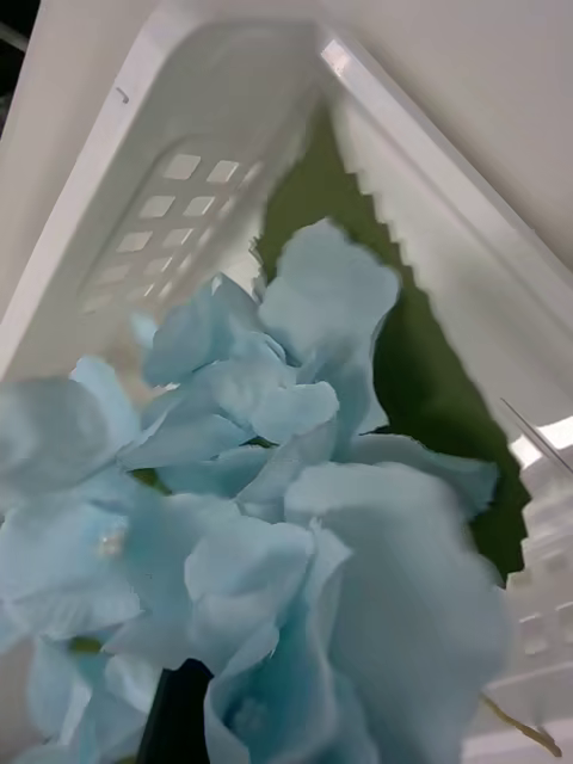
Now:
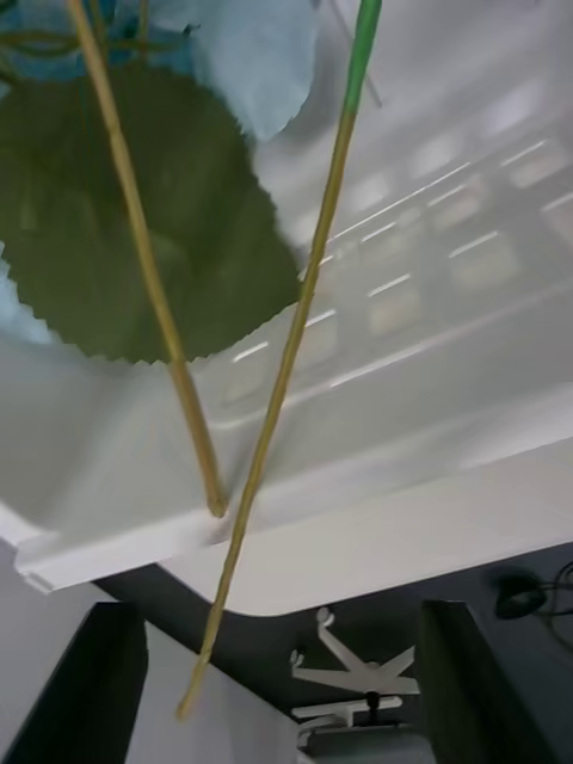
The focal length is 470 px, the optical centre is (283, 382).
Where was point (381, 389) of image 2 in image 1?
[533, 688]
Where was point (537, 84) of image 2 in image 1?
out of view
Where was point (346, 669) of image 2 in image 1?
out of view
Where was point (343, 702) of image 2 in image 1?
out of view
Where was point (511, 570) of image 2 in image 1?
out of view
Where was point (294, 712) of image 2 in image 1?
out of view
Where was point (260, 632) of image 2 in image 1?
out of view
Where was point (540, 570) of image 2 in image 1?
out of view
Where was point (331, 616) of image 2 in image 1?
out of view
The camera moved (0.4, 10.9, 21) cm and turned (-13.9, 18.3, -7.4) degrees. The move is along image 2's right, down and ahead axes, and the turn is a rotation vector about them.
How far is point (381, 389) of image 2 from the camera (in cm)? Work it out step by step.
In image 1: (533, 688)
Lens distortion: too large to triangulate
Depth ≈ 11.0 cm
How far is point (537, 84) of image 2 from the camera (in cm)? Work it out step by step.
In image 1: out of view, so can't triangulate
Depth ≈ 14.7 cm
